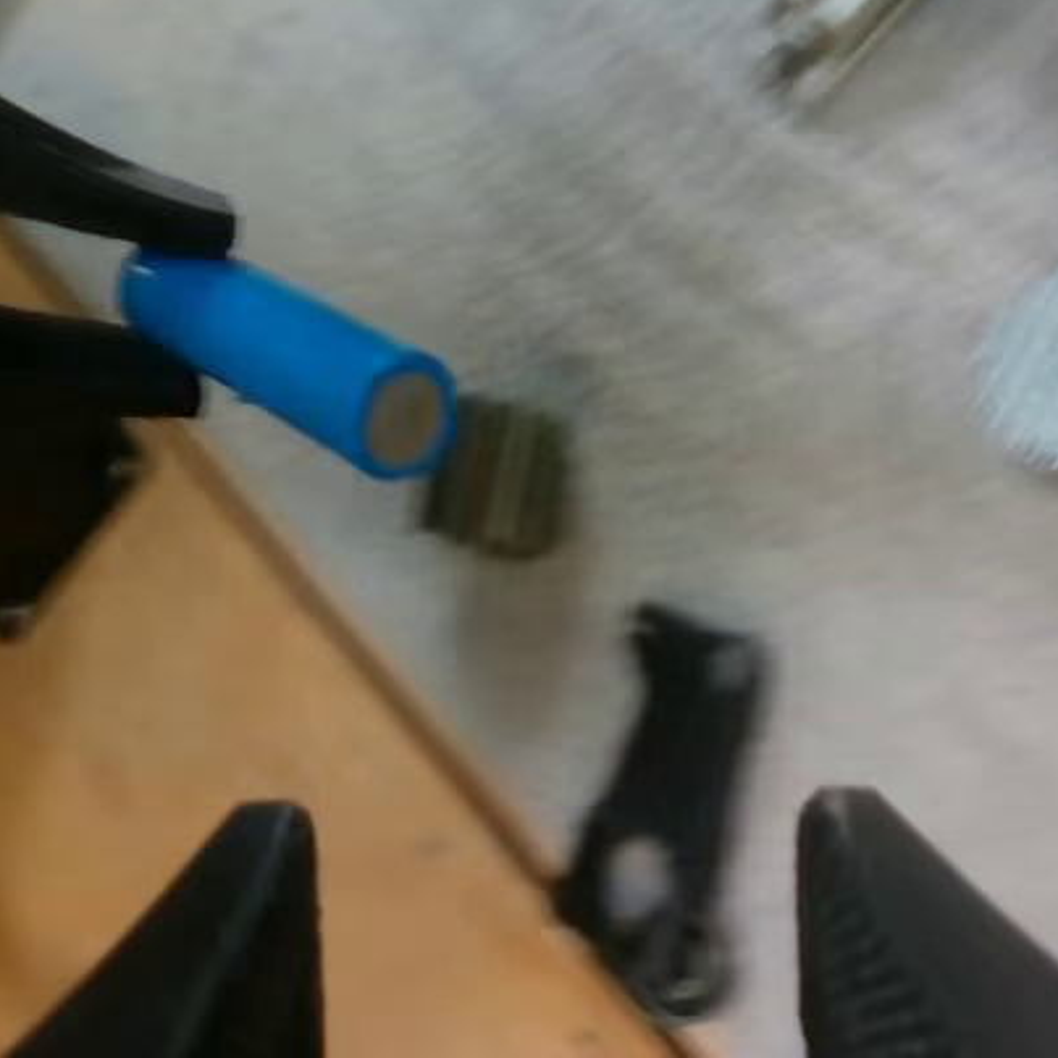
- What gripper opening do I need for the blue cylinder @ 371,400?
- 1.7 cm
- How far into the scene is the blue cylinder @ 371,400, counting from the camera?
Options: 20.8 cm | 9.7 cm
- 20.8 cm
